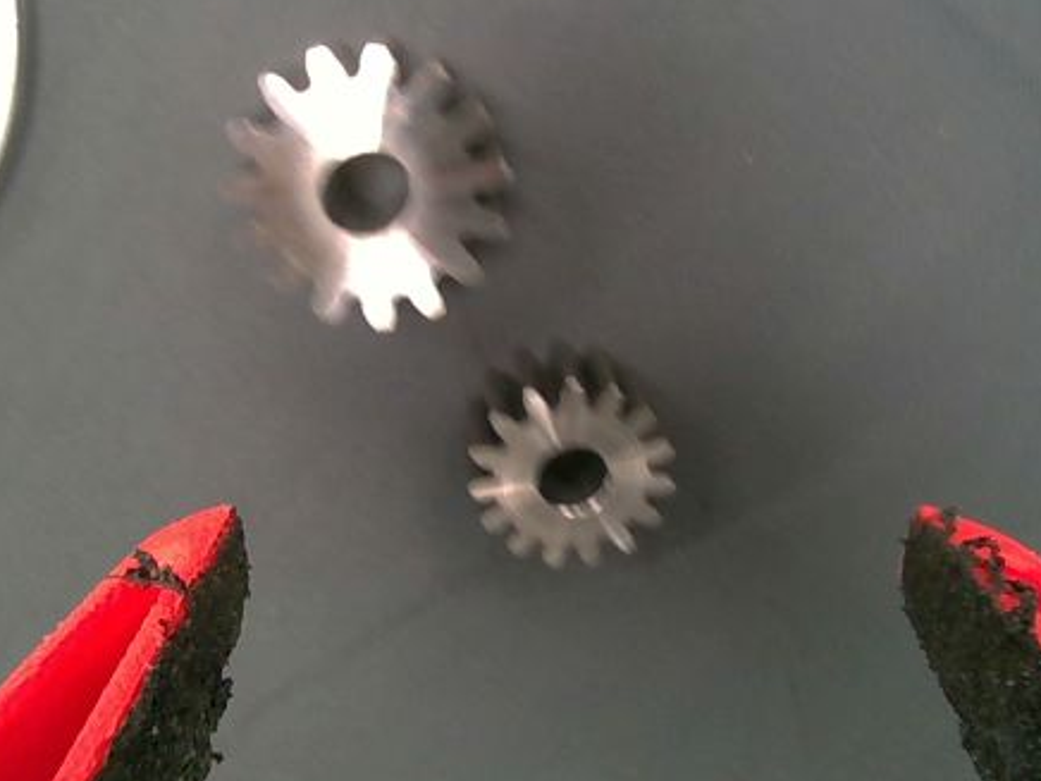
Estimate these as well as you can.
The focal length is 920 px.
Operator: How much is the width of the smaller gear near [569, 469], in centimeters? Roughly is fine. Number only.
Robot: 4
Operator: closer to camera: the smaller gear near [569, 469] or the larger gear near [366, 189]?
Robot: larger gear
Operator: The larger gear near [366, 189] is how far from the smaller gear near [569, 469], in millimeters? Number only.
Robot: 73
